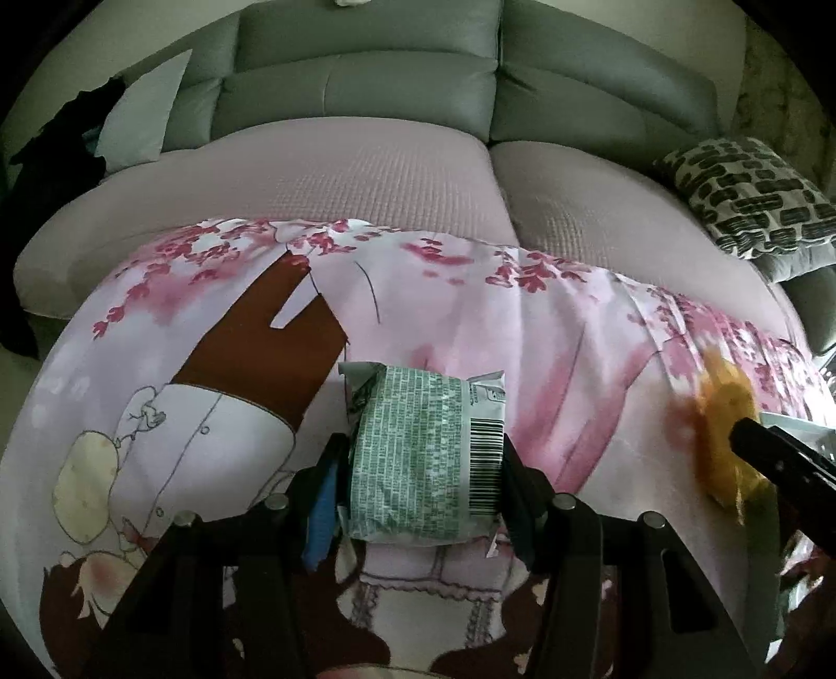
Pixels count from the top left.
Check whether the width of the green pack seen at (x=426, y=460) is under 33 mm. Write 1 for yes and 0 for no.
0
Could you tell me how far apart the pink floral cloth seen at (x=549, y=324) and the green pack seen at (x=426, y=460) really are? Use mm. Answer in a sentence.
The segment joining the pink floral cloth seen at (x=549, y=324) and the green pack seen at (x=426, y=460) has a length of 126 mm.
